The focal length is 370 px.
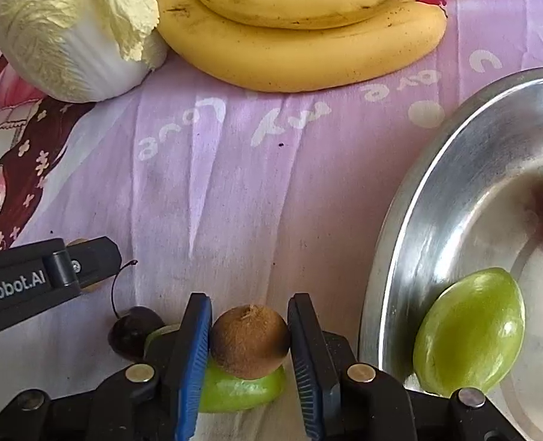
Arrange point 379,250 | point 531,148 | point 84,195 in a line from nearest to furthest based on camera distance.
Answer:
point 379,250
point 531,148
point 84,195

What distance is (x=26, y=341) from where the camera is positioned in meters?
0.17

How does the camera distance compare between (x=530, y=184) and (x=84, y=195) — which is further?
(x=84, y=195)

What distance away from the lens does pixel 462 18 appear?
190mm

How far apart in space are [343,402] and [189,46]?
0.18 metres

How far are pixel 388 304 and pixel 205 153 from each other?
4.80 inches

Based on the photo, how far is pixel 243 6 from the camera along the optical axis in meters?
0.16

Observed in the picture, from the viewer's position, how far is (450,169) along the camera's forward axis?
0.14 meters

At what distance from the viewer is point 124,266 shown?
0.580ft

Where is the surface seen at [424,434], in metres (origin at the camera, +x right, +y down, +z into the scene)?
(0.034, 0.047, 0.065)

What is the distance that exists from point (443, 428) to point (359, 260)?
0.09 metres

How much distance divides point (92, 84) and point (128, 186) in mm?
69

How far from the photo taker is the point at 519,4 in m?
0.18

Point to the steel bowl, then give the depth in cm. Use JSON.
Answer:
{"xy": [410, 240], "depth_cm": 12.7}

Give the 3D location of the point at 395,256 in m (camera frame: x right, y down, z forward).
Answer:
(0.043, 0.012, 0.122)

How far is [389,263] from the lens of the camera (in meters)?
0.12

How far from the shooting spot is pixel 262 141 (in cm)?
18.7

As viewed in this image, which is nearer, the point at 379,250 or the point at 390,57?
the point at 379,250
